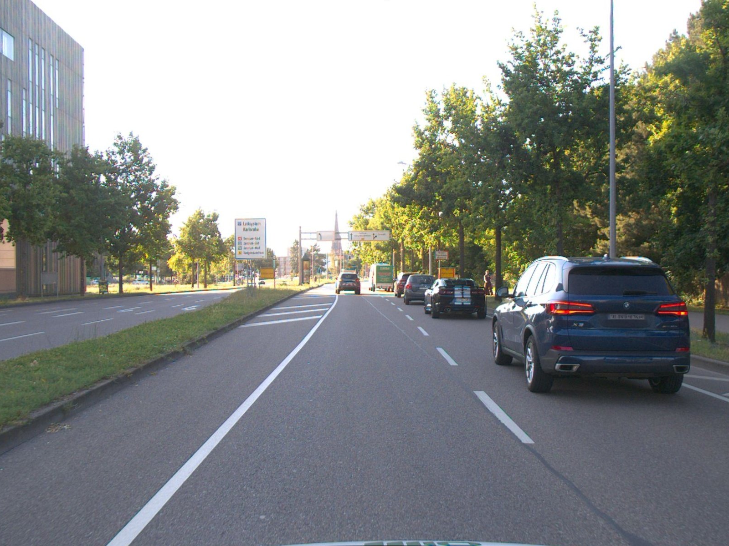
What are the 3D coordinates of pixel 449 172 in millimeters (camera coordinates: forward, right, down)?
(43140, 4982, -5657)

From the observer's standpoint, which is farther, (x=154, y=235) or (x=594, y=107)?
(x=154, y=235)

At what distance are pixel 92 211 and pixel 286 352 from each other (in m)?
43.4

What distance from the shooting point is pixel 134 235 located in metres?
72.9

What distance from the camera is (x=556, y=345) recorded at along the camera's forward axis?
8511 mm

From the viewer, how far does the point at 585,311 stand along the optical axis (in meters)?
8.34

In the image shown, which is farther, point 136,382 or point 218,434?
point 136,382

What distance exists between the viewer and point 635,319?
835 cm

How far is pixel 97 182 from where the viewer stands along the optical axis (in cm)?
5472

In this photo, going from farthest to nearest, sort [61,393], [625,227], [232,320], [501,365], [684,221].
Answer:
1. [625,227]
2. [684,221]
3. [232,320]
4. [501,365]
5. [61,393]

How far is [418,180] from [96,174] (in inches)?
926

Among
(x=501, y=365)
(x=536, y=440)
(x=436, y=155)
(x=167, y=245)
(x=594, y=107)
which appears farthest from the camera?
(x=167, y=245)

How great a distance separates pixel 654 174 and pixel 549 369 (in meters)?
19.9

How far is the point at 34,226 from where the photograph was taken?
4391 centimetres

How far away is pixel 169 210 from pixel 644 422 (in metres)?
61.9

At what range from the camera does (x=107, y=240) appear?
57326 mm

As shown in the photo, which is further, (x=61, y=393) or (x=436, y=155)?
(x=436, y=155)

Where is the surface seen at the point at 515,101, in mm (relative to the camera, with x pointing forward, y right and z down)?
(22377, 4616, -5008)

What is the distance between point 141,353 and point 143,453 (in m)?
5.55

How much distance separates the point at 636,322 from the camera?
813cm

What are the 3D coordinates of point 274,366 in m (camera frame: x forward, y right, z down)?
(11.99, -1.46, 1.45)

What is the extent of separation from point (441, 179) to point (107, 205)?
2518cm

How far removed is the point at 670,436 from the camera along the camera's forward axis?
7010 mm
